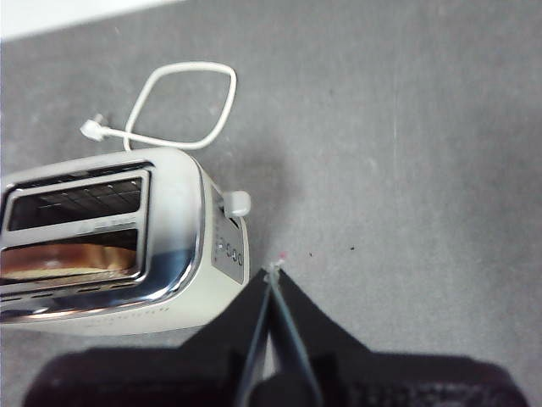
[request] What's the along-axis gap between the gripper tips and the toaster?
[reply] About 20.3 cm.
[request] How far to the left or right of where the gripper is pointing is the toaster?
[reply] Roughly 14.1 cm left.
